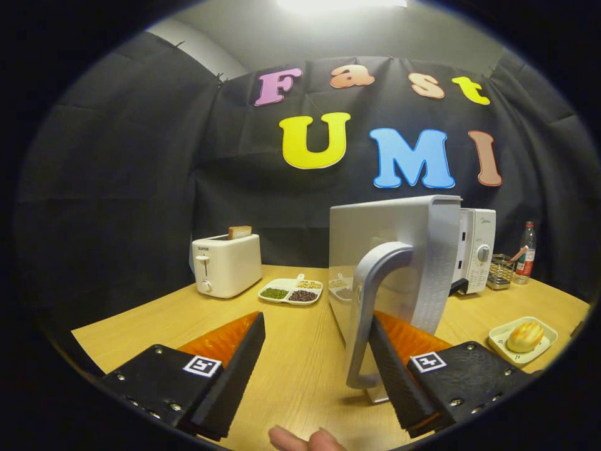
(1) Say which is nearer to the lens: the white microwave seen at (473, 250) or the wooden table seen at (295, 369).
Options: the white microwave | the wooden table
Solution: the wooden table
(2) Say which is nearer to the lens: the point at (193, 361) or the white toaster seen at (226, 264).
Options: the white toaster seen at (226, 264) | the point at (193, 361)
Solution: the point at (193, 361)
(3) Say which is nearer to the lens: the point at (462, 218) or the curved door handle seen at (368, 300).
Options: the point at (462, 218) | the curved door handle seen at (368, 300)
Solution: the curved door handle seen at (368, 300)
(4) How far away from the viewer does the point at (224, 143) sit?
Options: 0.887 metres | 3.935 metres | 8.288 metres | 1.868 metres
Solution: 0.887 metres
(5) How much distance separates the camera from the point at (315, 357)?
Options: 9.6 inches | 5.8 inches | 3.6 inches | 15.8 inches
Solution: 9.6 inches
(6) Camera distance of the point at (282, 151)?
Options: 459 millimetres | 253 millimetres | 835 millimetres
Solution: 835 millimetres
